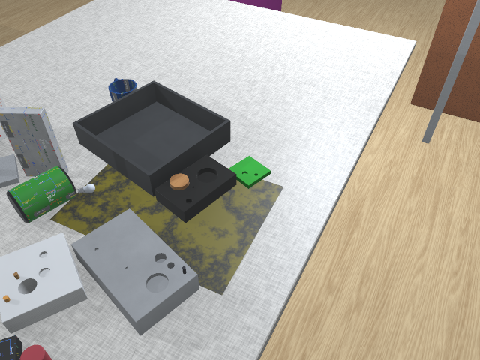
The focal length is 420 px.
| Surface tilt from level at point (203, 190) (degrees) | 0 degrees |
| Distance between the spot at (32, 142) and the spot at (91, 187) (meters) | 0.150 metres |
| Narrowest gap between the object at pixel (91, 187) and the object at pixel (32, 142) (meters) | 0.065 metres |
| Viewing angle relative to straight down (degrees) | 46 degrees |
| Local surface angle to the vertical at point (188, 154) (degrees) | 1 degree |
